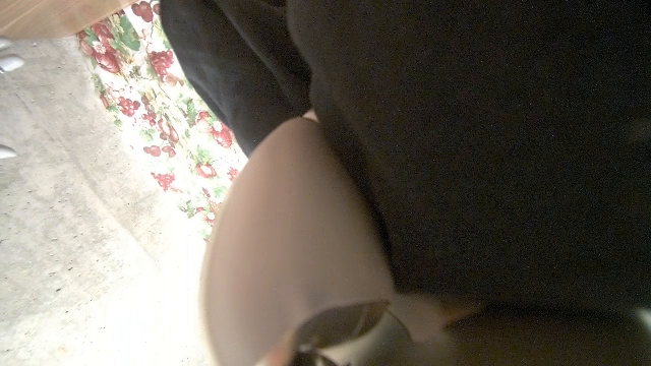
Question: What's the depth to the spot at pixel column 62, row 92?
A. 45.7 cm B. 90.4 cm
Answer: B.

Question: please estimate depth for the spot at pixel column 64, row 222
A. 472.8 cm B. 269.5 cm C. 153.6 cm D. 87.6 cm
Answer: D.

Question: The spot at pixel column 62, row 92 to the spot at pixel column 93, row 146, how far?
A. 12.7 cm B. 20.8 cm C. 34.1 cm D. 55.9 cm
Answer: B.

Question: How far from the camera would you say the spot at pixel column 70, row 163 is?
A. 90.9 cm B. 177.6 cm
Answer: A.

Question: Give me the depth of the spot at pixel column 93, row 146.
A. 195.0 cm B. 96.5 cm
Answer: B.

